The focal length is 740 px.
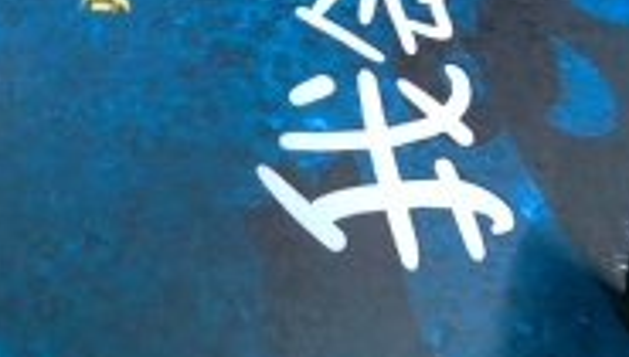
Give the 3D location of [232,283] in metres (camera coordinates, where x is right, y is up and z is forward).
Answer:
(-0.009, -0.012, 0.084)

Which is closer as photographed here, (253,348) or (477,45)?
(253,348)

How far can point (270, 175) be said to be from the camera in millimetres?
90

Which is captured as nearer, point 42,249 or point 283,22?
point 42,249

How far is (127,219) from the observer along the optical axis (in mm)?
84

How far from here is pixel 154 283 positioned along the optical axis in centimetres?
8.1

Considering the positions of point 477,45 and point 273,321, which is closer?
point 273,321

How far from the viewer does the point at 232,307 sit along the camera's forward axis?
82 millimetres

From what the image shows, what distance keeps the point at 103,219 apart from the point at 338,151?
0.030m

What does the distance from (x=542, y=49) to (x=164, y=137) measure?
0.056 meters

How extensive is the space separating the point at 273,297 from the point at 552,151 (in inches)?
1.70

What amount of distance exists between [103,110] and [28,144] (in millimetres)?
10

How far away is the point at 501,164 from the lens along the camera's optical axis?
0.325 ft

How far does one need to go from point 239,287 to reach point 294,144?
0.065ft

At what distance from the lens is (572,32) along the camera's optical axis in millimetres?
112

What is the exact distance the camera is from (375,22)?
105 millimetres

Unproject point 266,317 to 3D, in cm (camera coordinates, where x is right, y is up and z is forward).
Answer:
(-0.6, -1.5, 8.3)

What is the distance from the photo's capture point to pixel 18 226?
0.080 meters

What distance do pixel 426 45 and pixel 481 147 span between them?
1.6 centimetres

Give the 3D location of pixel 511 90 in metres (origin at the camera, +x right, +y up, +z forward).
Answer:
(0.026, 0.012, 0.105)

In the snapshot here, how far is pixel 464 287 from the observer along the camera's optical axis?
0.090 meters
